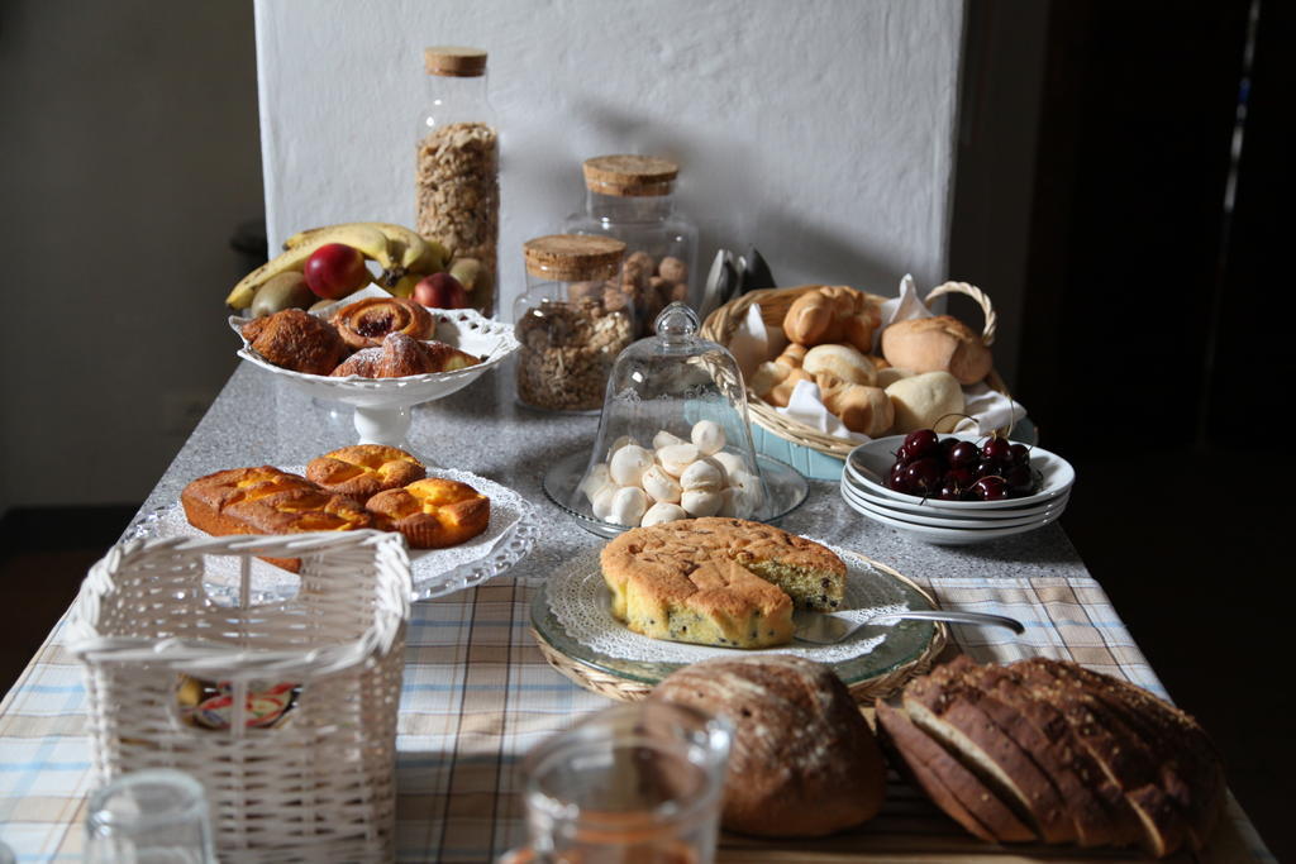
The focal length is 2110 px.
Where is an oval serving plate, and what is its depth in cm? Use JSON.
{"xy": [644, 676], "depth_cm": 160.7}
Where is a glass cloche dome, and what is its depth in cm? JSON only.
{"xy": [671, 440], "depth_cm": 198.7}
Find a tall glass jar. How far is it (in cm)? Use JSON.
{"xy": [462, 171], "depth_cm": 232.0}
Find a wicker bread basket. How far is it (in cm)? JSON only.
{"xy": [773, 321], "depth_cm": 225.6}
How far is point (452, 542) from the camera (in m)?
1.746
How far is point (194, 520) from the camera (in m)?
1.769
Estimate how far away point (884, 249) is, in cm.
248.0
